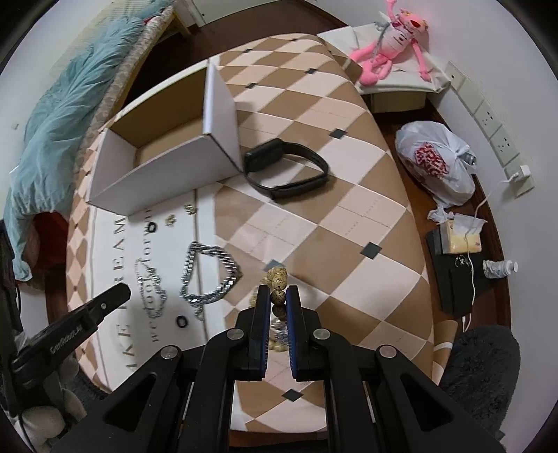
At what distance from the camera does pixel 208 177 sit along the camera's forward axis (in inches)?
8.07

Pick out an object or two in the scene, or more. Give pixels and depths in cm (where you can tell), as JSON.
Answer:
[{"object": "box", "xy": [163, 164], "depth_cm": 16.4}, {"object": "bead bracelet", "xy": [277, 275]}]

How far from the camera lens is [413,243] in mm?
160

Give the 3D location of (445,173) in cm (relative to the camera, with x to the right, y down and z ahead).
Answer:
(44.0, -16.7, 41.4)

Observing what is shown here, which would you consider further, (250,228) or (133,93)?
(133,93)

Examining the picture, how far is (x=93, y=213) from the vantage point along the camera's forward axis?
0.27m

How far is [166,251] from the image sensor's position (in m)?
0.21

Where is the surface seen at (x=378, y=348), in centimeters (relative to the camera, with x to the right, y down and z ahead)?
(3.8, 4.2, 6.6)

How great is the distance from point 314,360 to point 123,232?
0.936ft

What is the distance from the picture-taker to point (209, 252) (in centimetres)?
20.2

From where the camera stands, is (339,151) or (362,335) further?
(339,151)

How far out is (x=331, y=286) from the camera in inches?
6.70

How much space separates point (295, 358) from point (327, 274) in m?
0.11

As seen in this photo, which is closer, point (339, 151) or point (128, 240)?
point (339, 151)

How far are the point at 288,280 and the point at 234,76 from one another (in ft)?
0.98

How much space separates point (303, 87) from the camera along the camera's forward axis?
220 mm

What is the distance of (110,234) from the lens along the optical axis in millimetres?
248

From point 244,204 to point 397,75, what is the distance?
0.70 meters
